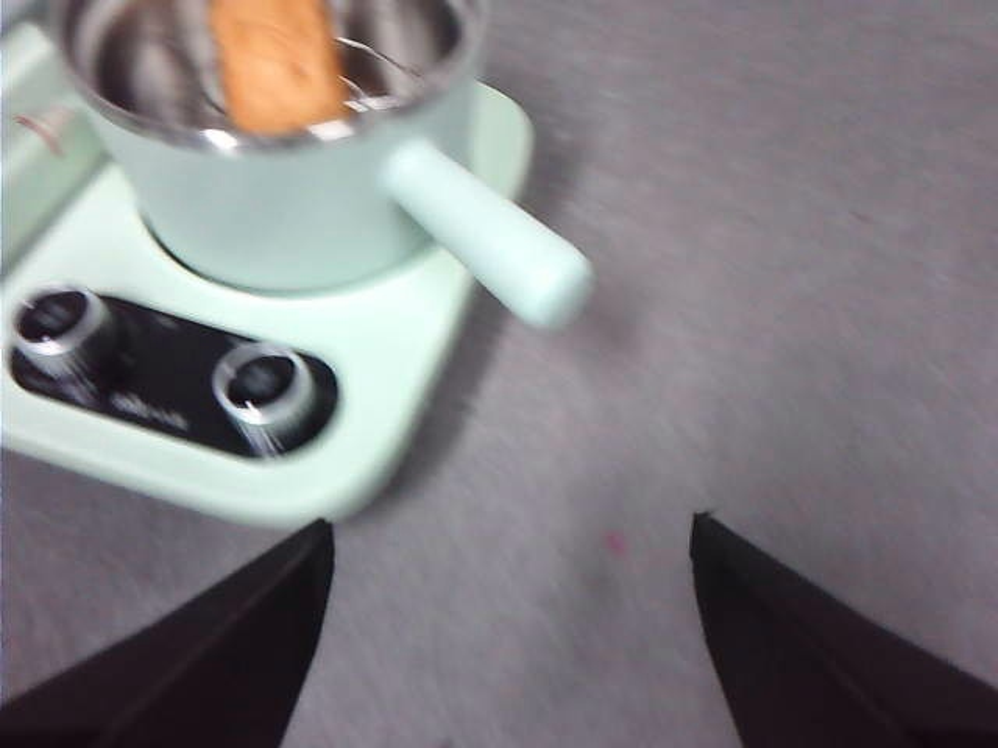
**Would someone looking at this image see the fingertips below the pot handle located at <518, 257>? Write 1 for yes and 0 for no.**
1.

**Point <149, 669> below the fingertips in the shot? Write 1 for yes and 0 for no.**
1.

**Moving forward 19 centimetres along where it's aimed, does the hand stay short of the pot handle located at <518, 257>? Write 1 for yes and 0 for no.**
0

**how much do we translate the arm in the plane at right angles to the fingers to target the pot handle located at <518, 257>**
0.2 centimetres to the right and 2.1 centimetres up should do it.

